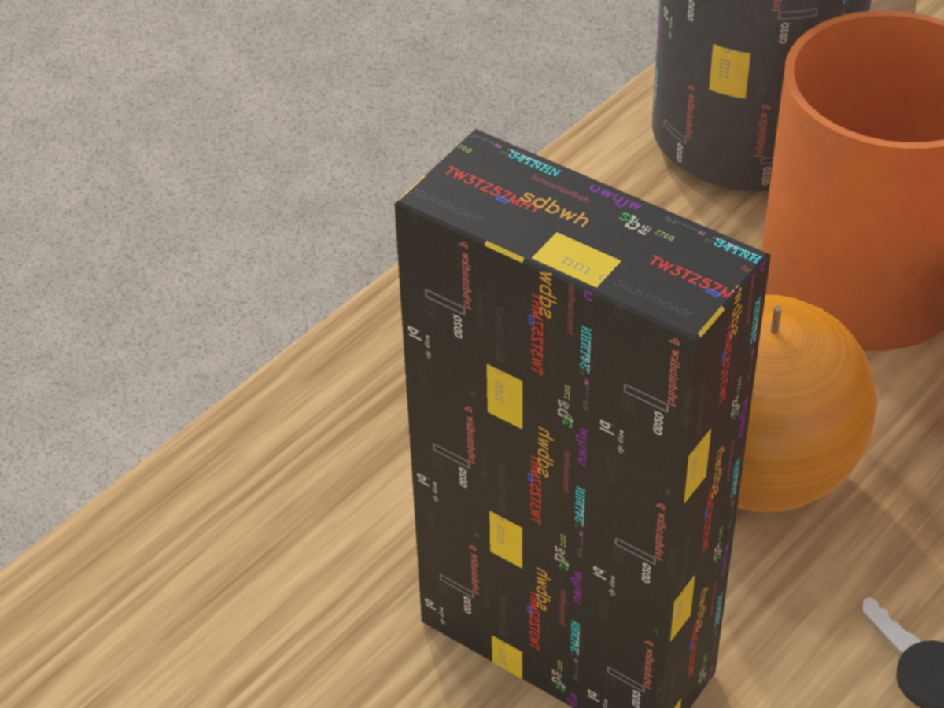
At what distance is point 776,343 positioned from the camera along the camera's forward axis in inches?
22.67

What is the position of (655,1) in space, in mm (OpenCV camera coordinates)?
(232, -445, 2329)

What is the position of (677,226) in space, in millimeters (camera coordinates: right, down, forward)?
(50, -31, 449)

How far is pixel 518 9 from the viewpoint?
2.323 meters

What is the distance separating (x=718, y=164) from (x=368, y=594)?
0.232 metres

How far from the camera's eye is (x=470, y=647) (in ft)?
1.887

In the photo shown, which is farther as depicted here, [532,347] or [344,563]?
[344,563]

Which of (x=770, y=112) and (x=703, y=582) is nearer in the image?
(x=703, y=582)

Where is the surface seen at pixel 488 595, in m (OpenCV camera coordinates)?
(0.005, 0.072, 0.550)

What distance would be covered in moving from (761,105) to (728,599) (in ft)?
0.653

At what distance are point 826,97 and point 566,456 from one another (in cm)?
24.5

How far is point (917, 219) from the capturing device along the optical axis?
0.620 metres

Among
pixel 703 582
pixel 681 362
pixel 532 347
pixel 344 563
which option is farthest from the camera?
pixel 344 563

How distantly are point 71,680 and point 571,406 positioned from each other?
0.666 ft

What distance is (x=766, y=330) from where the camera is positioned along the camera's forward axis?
0.580 m

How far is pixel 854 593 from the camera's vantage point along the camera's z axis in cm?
59.0

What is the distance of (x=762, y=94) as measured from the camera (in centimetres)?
68.5

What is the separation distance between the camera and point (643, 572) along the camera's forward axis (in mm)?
494

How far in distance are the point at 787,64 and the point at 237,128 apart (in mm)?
1594

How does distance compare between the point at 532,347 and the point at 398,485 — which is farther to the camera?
the point at 398,485

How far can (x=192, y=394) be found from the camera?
187.1 cm

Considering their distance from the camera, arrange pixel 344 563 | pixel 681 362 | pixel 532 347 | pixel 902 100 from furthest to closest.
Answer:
pixel 902 100, pixel 344 563, pixel 532 347, pixel 681 362

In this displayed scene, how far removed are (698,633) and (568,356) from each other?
4.68 inches
